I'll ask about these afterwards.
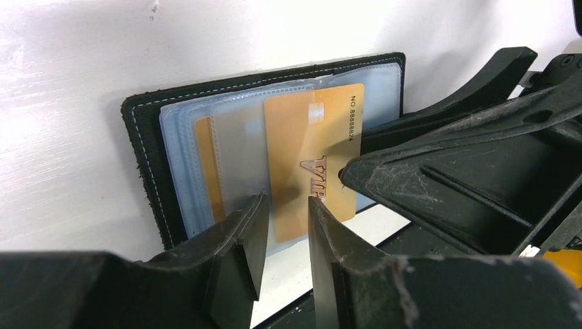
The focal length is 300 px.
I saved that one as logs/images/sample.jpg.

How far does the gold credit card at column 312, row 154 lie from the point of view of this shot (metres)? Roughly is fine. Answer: 0.16 m
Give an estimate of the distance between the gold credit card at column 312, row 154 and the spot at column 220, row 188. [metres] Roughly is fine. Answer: 0.05 m
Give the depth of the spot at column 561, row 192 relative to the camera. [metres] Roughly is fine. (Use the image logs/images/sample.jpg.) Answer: 0.12 m
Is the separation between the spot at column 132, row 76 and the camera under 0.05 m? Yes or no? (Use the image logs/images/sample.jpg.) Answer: No
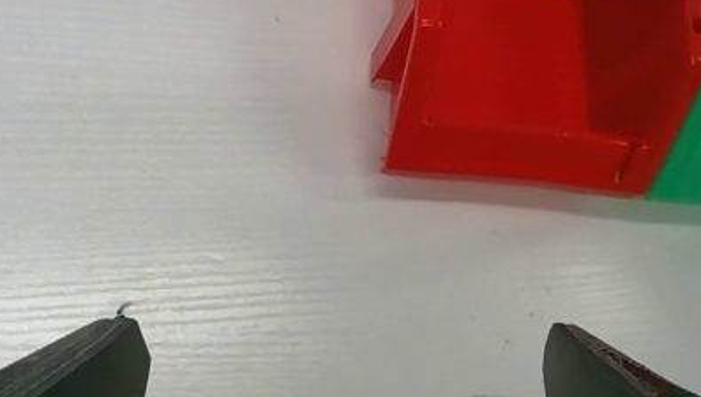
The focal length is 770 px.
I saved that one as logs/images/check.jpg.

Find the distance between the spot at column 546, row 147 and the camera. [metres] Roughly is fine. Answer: 0.32 m
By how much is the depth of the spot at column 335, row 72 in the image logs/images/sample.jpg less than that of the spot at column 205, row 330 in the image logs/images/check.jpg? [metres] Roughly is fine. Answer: 0.15 m
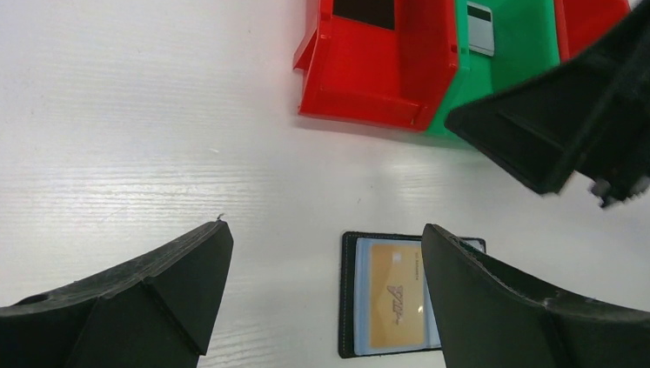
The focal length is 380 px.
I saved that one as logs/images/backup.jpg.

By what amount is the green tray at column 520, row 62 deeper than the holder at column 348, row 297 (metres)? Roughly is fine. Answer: 0.07 m
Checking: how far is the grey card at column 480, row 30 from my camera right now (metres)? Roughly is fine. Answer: 0.42 m
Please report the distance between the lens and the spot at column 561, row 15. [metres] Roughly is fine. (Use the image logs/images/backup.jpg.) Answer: 0.36 m
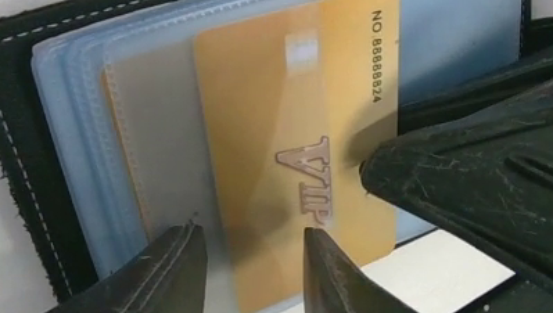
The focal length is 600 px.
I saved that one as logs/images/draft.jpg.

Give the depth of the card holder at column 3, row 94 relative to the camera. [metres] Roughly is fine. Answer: 0.12 m
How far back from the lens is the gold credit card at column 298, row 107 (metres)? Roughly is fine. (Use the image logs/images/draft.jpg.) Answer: 0.15 m
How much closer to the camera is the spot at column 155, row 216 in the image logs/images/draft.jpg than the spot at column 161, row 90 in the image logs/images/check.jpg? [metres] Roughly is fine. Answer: 0.19 m
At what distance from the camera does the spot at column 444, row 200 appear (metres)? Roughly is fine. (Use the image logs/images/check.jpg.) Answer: 0.35 m
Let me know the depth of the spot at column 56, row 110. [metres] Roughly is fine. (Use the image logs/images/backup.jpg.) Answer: 0.28 m
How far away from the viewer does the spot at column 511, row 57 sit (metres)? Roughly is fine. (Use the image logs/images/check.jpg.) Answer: 0.37 m
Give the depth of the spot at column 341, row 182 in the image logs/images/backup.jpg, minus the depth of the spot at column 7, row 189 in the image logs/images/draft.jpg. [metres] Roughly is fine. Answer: 0.21 m
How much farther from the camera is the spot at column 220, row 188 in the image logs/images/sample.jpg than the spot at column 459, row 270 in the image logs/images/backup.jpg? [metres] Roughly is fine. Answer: 0.04 m
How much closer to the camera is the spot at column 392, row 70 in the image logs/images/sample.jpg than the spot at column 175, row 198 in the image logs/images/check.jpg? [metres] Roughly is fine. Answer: 0.14 m
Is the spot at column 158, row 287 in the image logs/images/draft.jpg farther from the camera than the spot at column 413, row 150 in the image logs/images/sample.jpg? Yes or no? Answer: No
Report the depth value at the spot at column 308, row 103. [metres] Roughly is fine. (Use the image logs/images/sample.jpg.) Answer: 0.14 m
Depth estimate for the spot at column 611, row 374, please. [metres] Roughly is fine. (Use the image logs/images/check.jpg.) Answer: 0.11 m
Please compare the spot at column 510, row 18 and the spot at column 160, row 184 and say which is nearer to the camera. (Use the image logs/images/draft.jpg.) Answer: The spot at column 160, row 184
